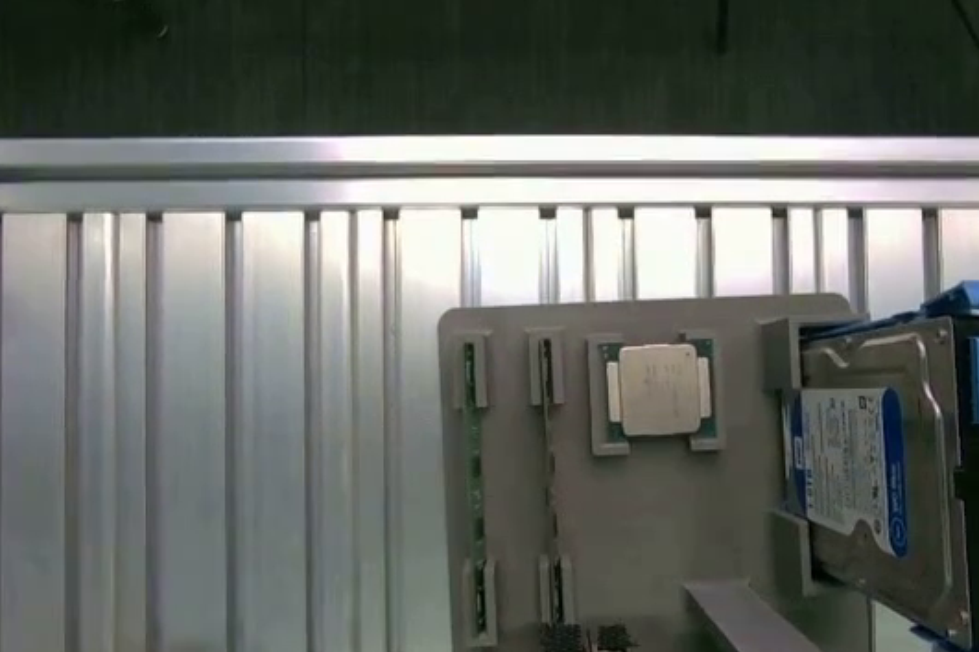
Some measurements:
(1) Locate the hard drive first; is the square silver processor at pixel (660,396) on its left or right side in the image?
A) right B) left
Solution: B
(2) Hey, can you tell me if the square silver processor is narrower than 2 cm?
A) No B) Yes
Solution: A
(3) What depth direction, closer to the camera or farther from it, takes the hard drive to the square silver processor?
A) closer B) farther
Solution: B
